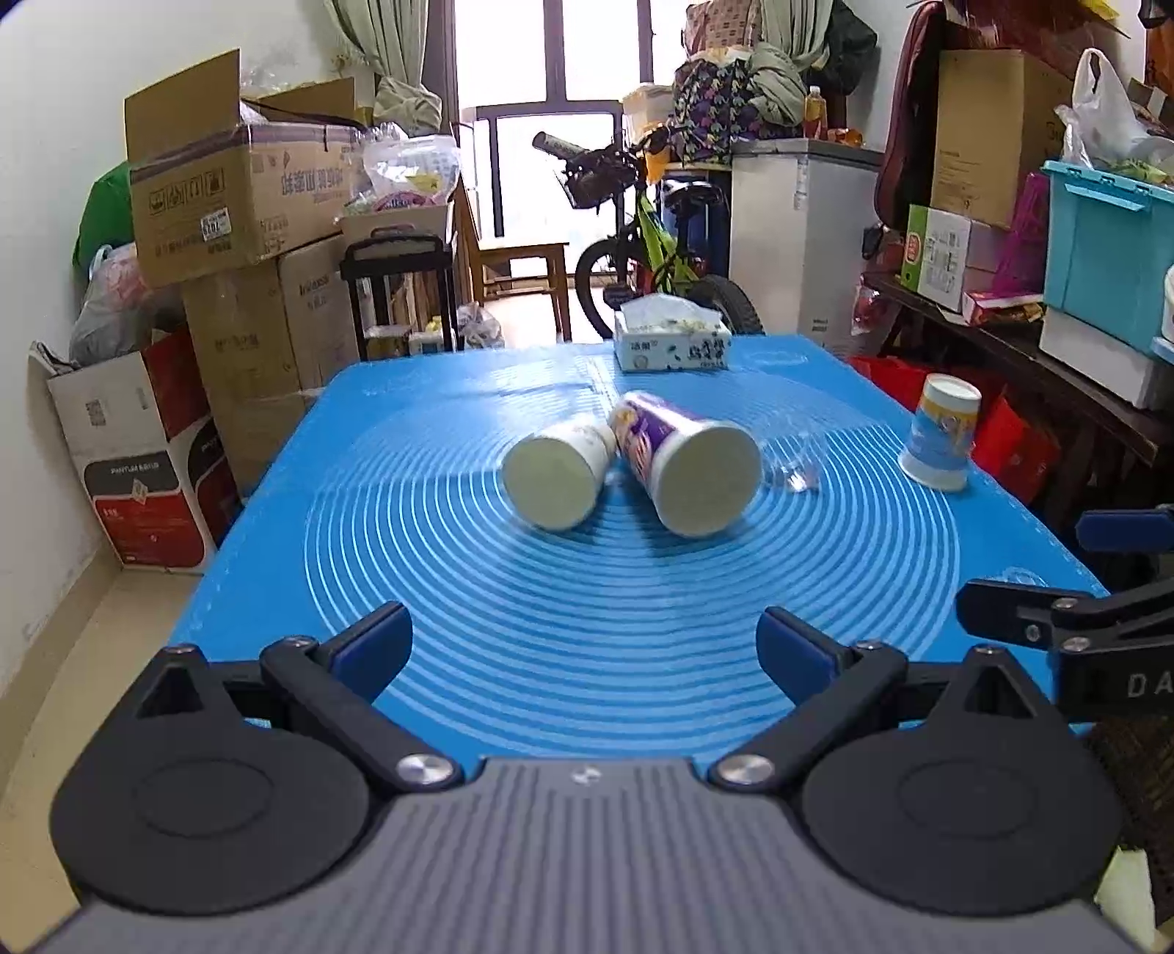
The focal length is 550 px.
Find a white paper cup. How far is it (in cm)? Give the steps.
Pixel: (558, 479)
Opposite edges: (545, 429), (584, 520)
Apparent size = √((584 - 545)² + (520 - 429)²) = 99 px
Physical size ≈ 6.8 cm
Depth = focal length × physical size / apparent size = 550 × 6.8 / 99 = 37.8 cm
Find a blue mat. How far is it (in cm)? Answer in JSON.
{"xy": [514, 632], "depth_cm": 30.6}
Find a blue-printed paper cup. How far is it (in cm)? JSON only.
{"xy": [941, 441], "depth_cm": 40.0}
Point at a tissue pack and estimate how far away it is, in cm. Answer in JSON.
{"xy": [672, 340], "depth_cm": 63.3}
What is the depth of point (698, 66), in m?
1.732
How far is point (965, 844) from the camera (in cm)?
3.8
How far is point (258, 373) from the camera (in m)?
0.861
